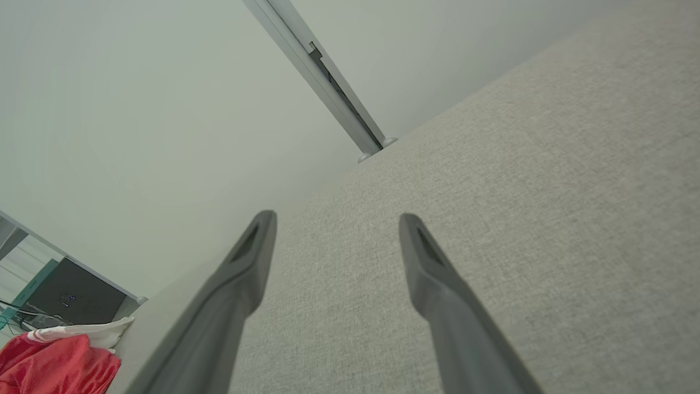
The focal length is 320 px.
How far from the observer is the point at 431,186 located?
0.927 feet

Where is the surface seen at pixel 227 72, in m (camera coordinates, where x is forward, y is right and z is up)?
(0.632, -0.249, 0.253)

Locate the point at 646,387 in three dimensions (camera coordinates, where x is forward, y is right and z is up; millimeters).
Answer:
(117, 117, -75)

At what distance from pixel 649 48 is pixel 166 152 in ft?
2.759

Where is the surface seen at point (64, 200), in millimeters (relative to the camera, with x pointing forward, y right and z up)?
(830, -800, -8)

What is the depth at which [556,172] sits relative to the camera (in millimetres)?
213

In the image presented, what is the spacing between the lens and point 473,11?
56.2cm

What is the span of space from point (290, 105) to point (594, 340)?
0.637 meters

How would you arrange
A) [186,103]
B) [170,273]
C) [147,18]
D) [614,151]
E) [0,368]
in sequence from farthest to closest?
[170,273] → [186,103] → [147,18] → [0,368] → [614,151]

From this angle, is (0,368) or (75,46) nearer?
(0,368)

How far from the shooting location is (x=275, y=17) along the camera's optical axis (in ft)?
1.901

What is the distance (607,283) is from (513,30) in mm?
576

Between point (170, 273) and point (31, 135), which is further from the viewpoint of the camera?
point (170, 273)

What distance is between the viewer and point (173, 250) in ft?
3.046

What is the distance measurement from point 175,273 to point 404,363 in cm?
101.7

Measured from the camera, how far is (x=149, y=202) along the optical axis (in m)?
0.826

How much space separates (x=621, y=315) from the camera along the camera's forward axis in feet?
0.452

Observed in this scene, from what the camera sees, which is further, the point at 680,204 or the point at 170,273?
the point at 170,273

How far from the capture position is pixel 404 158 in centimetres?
36.0

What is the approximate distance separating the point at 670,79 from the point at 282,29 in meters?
0.566

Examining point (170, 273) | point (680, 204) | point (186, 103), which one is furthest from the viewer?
point (170, 273)

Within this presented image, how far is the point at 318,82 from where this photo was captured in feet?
2.114

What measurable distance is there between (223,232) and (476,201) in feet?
2.614
